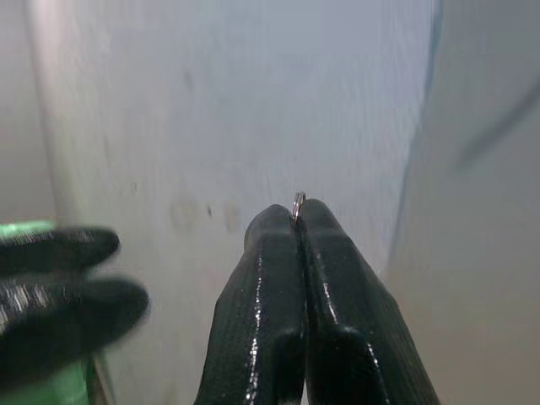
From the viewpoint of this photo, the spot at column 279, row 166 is 0.21 m away.
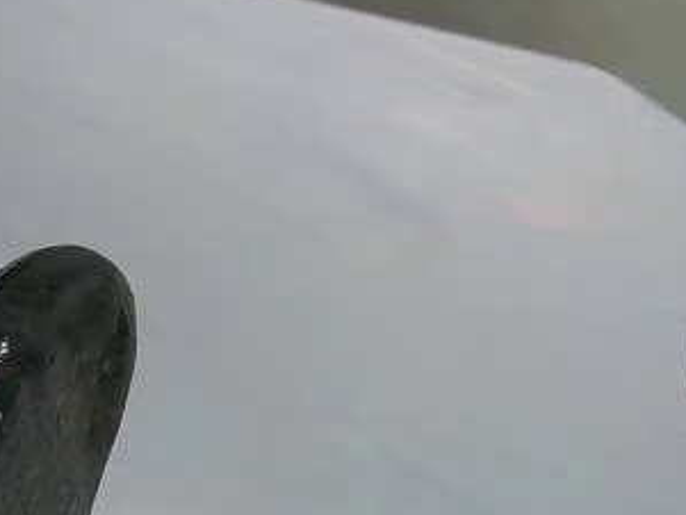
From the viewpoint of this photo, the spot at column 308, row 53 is 0.74 m away.
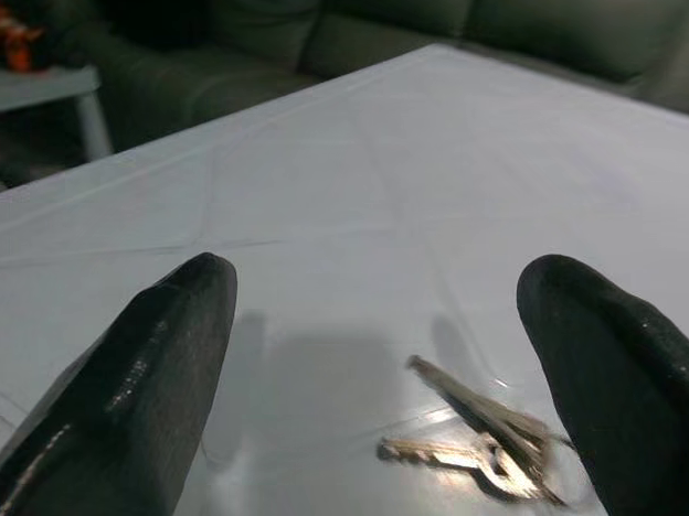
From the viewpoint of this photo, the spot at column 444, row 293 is 0.22 m away.
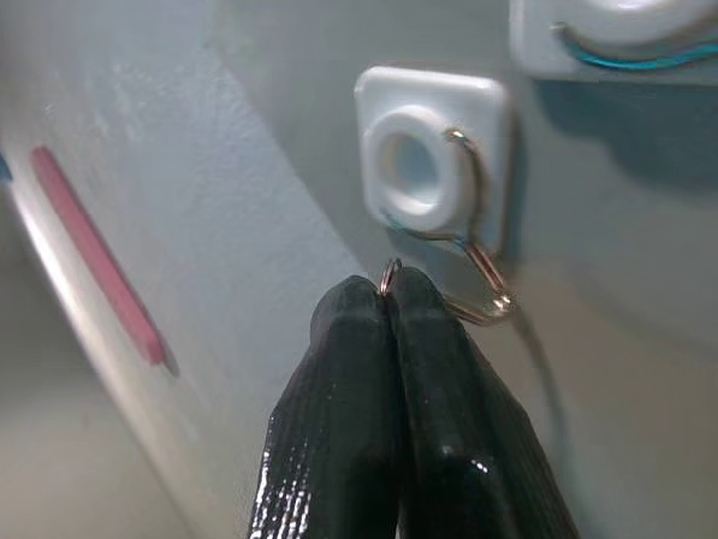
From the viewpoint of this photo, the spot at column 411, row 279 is 0.09 m away.
